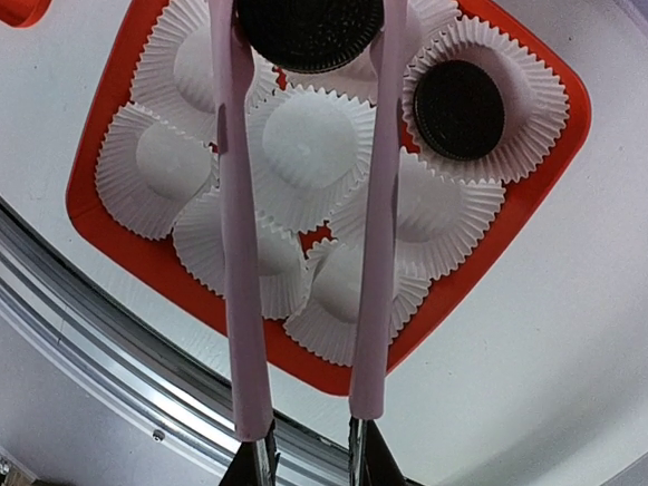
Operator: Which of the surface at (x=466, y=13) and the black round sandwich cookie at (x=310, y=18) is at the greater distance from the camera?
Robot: The surface at (x=466, y=13).
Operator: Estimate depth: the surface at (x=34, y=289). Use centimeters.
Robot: 26.0 centimeters.
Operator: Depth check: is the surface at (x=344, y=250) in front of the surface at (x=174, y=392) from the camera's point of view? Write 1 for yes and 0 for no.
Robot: 1
